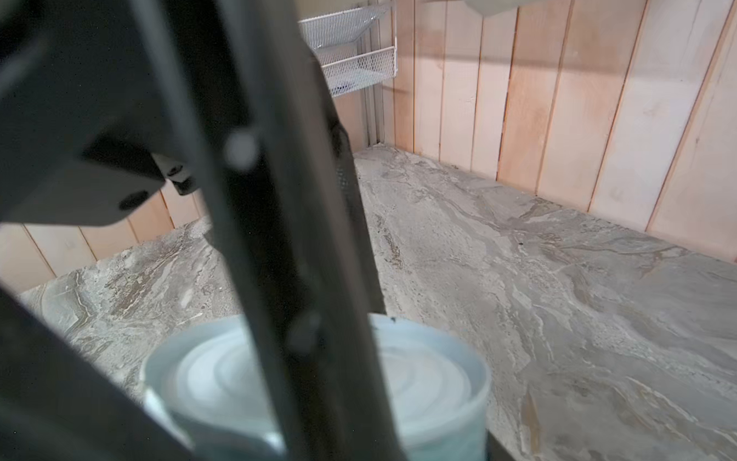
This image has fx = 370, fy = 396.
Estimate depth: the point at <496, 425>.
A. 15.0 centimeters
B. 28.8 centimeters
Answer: B
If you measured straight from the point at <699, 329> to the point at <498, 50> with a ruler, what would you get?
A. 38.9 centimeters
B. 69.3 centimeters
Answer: A
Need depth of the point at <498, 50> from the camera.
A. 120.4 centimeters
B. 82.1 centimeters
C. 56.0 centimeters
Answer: C
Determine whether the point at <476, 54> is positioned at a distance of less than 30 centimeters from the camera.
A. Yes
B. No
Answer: B
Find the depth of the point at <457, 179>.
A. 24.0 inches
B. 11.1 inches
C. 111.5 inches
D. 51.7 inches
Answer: A
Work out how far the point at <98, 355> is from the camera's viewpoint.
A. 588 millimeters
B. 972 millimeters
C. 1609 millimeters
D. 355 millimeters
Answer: D
